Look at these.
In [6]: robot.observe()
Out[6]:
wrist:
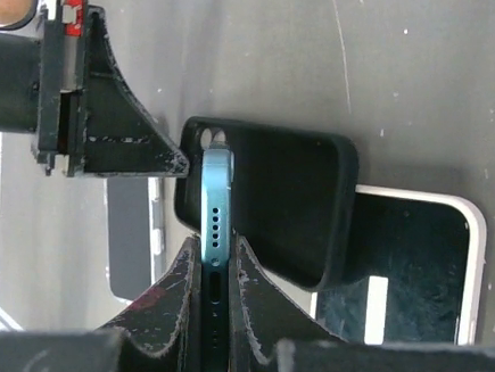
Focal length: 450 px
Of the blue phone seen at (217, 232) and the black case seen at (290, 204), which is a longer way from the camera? black case
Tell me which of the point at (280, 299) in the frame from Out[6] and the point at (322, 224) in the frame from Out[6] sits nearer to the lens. point at (280, 299) in the frame from Out[6]
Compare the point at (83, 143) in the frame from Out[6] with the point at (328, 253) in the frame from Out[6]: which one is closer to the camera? point at (328, 253) in the frame from Out[6]
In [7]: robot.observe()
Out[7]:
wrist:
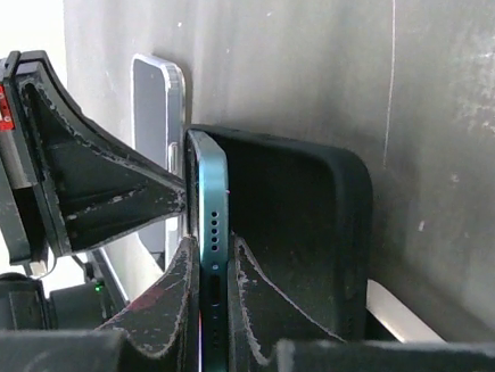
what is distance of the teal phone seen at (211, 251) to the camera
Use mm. 116
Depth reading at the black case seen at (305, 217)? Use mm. 172
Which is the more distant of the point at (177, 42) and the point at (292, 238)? point at (177, 42)
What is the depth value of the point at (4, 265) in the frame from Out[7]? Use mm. 752
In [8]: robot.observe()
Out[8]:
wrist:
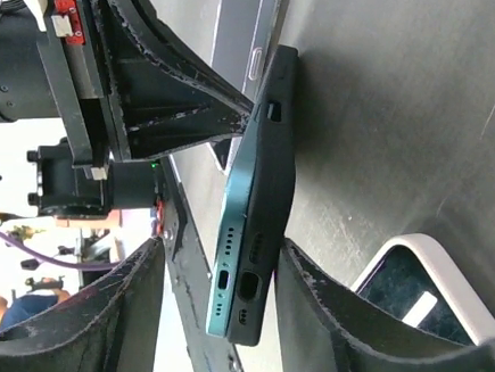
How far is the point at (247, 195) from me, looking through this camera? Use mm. 130
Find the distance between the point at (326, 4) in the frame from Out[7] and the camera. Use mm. 159
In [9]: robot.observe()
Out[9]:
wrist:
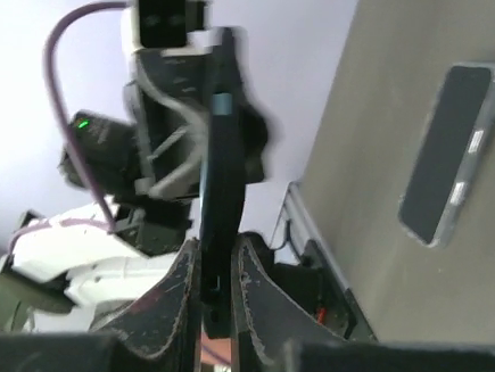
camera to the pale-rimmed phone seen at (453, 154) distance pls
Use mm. 357
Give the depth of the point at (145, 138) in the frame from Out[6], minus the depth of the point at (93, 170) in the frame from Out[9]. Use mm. -70
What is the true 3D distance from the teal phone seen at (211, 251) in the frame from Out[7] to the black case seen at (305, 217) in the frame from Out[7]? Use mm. 65
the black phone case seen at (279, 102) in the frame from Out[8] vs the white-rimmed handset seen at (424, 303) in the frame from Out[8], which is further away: black phone case
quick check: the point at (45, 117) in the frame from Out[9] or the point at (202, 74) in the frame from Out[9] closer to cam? point at (202, 74) in the frame from Out[9]
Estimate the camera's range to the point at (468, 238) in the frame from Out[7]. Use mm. 123
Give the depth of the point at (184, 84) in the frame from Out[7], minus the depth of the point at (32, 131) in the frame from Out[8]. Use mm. -197
